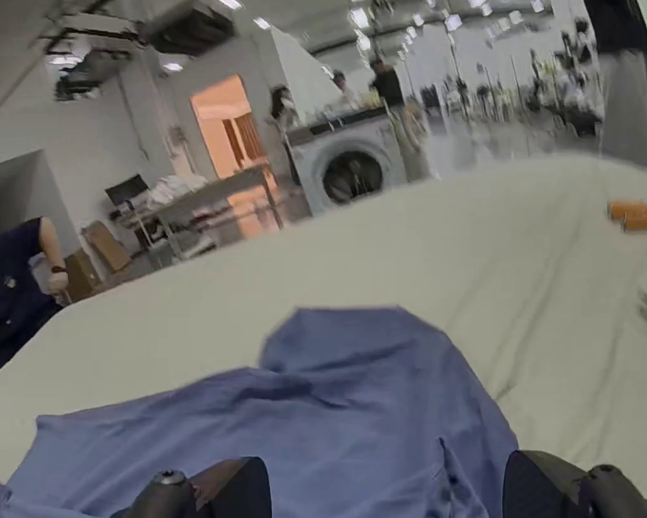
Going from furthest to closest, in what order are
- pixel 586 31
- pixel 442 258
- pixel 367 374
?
pixel 586 31 → pixel 442 258 → pixel 367 374

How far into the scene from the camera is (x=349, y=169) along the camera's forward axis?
6.865ft

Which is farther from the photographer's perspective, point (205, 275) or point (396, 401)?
point (205, 275)

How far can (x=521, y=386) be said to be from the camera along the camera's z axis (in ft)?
0.810

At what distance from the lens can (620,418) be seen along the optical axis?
0.176m

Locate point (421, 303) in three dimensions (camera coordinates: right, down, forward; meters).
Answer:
(0.118, 0.053, 0.420)

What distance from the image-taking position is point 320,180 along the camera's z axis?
2062mm

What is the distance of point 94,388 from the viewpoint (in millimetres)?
533

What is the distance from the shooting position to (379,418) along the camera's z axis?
0.882 ft

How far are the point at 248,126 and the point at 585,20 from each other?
5.905 m

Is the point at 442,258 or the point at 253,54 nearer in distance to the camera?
the point at 442,258

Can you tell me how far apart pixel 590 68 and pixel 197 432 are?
201.78 inches

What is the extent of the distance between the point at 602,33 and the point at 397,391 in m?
1.715

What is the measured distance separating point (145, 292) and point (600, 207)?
3.657ft

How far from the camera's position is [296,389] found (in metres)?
0.325

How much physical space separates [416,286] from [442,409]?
24.1 cm

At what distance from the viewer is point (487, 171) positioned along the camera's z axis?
2.866 ft

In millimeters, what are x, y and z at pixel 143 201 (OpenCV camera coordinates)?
(-3204, -1046, 5888)

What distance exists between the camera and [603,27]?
999 mm

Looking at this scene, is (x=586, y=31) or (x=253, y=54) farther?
(x=253, y=54)

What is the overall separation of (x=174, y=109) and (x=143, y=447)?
24.893 ft

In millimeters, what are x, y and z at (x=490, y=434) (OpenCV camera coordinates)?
(107, 115, 197)

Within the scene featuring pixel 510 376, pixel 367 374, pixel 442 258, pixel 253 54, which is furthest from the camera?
pixel 253 54
